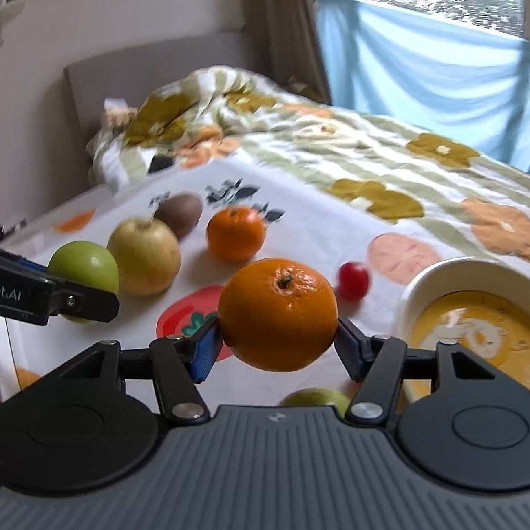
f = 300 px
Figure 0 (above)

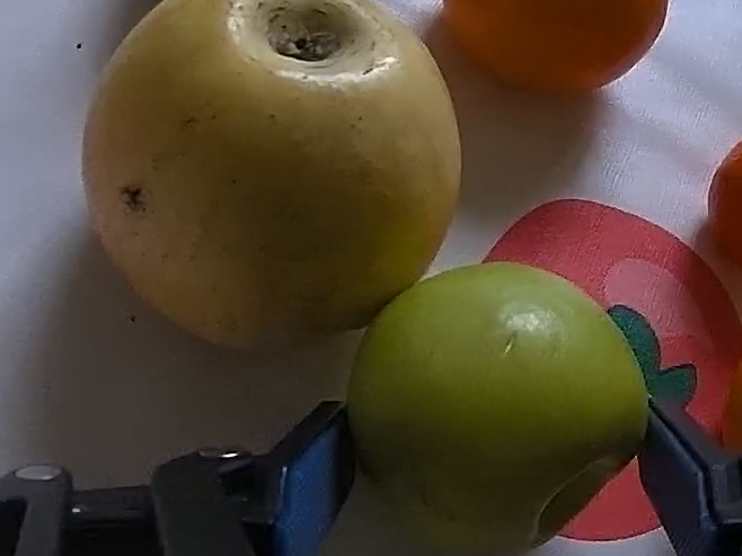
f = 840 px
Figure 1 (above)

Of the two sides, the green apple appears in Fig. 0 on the left.
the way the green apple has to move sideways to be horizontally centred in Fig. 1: left.
